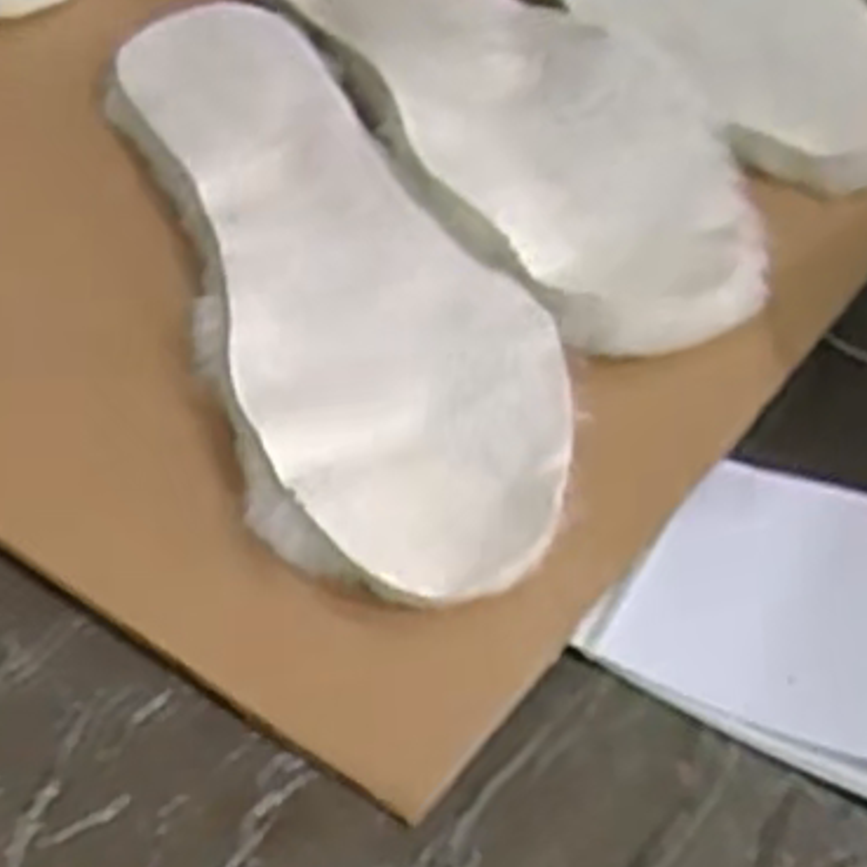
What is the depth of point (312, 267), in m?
0.458
